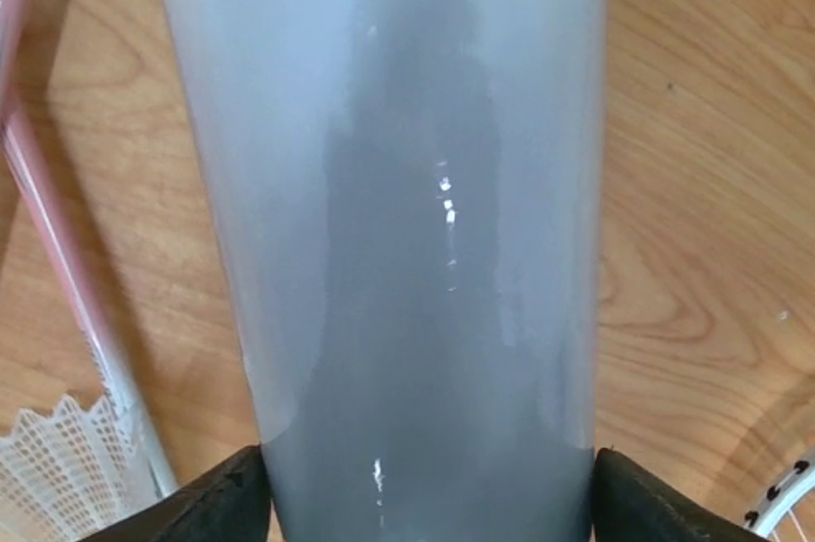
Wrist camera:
Operator: If something were placed exactly halfway between the shuttlecock @ x=50, y=480 and the tube @ x=395, y=91, would it appear to the left of the shuttlecock @ x=50, y=480?
Robot: No
Operator: Does moving the tube @ x=395, y=91 leftward, as the camera sees it, eat into the gap between it and the shuttlecock @ x=50, y=480?
Robot: Yes
